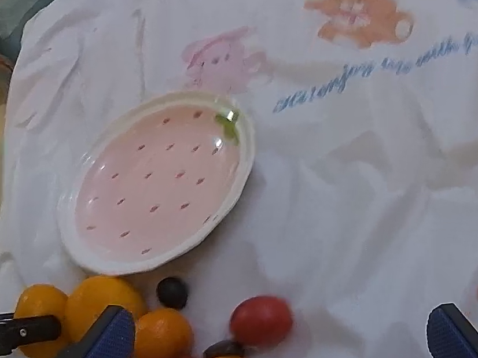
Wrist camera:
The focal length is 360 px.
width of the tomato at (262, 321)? roughly 1.5 inches
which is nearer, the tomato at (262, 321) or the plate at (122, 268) the tomato
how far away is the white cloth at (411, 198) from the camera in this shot roughly 9.0 inches
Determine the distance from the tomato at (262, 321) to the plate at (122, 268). roughly 4.6 inches
